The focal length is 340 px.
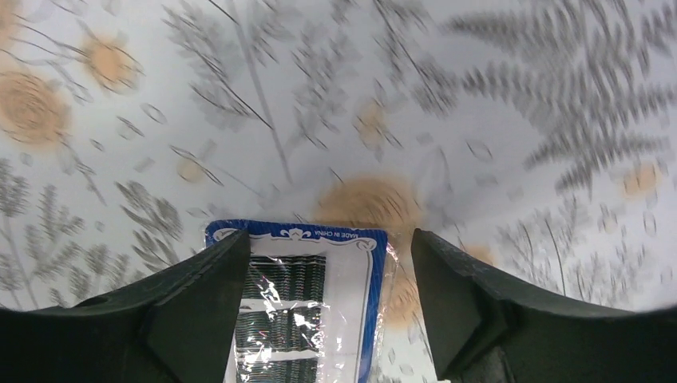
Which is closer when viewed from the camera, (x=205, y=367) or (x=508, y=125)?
(x=205, y=367)

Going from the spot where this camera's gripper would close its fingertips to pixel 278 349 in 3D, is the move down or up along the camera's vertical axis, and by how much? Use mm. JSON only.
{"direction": "down", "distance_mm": 57}

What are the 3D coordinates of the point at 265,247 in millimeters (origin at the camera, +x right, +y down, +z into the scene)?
(-33, 23, 152)

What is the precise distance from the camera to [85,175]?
0.140 meters

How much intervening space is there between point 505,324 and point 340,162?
0.298 feet

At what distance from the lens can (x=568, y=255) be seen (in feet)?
0.523

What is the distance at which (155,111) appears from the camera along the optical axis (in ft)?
0.438

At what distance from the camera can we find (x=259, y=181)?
0.143 m

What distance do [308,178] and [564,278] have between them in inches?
5.18

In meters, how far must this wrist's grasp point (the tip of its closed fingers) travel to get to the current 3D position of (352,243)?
0.009

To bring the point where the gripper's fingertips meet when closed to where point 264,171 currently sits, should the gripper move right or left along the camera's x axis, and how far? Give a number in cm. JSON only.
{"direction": "left", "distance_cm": 2.9}

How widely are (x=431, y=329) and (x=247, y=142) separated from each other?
0.099 metres

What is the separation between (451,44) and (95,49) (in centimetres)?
13.3

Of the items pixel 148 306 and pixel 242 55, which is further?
pixel 242 55

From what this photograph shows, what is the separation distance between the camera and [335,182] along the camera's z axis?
0.475 feet

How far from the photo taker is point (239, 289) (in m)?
0.119

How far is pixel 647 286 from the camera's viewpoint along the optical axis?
16.6 cm

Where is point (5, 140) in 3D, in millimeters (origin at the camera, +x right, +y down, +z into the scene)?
(-133, -22, 135)

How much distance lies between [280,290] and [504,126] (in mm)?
120

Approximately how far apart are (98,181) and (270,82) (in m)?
0.083

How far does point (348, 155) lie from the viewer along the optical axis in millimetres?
141

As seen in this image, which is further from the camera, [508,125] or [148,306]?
[508,125]

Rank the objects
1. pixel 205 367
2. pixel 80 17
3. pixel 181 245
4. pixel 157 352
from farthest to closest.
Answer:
pixel 181 245, pixel 80 17, pixel 205 367, pixel 157 352

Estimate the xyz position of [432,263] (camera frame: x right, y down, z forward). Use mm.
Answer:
(31, 23, 117)

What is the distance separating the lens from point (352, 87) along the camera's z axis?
0.437 feet

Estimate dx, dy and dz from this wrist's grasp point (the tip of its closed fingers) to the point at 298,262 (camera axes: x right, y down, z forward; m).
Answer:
(-0.017, 0.012, 0.005)

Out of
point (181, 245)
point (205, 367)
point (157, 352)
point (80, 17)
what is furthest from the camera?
point (181, 245)
